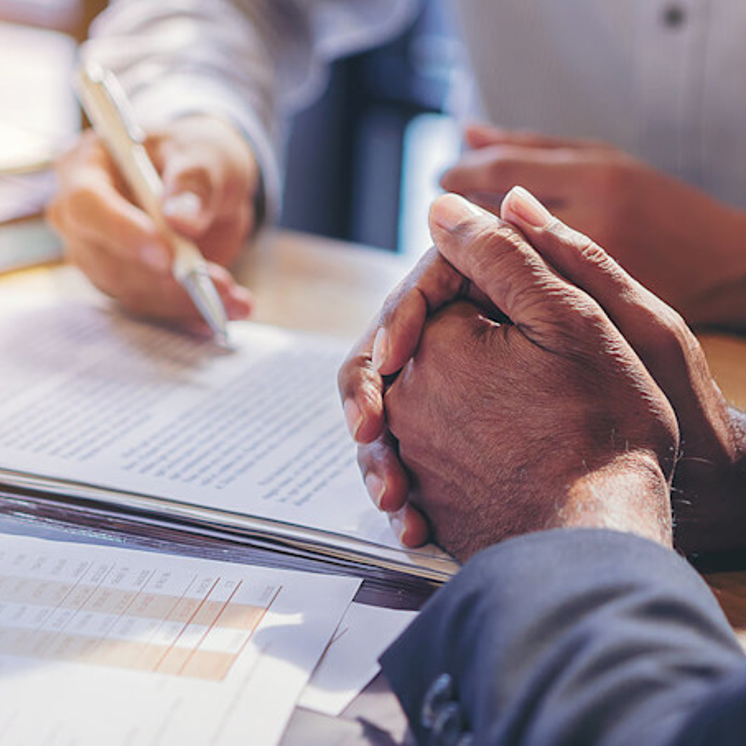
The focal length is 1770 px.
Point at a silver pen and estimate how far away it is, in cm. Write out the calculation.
Position in the image: (145, 185)
Opposite edges: (83, 60), (228, 343)
Span in pixels = sqrt((228 - 83)^2 + (343 - 60)^2) = 318 px
Real span: about 14.4 cm
Distance = focal length * real span / span in pixels = 1770 * 14.4 / 318 = 80.2 cm
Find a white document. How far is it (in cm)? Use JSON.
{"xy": [102, 414], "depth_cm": 64.6}
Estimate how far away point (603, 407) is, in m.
0.54
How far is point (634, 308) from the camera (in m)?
0.56
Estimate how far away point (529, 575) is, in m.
0.48
